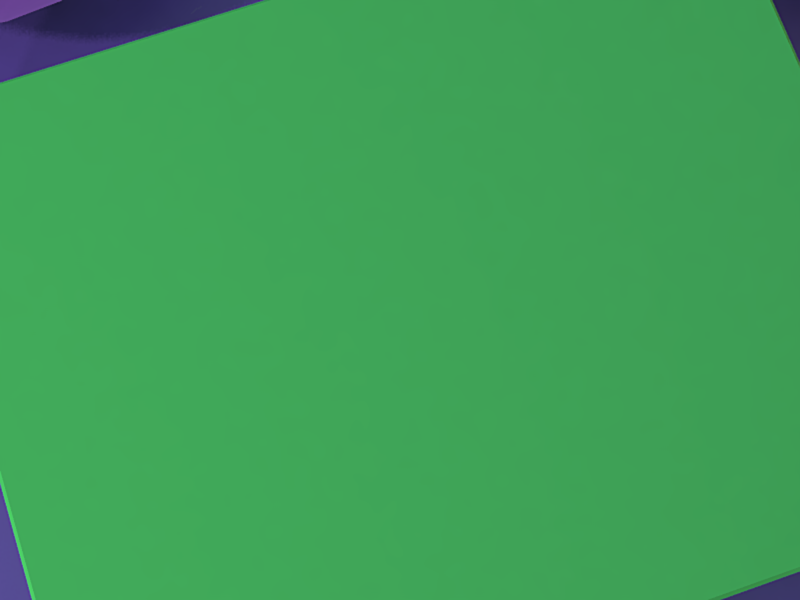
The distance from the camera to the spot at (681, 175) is twenty-nine centimetres.
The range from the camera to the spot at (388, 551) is twenty-seven centimetres.
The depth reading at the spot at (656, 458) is twenty-seven centimetres.
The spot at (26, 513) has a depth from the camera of twenty-seven centimetres.
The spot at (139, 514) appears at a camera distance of twenty-seven centimetres.
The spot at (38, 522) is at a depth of twenty-seven centimetres.
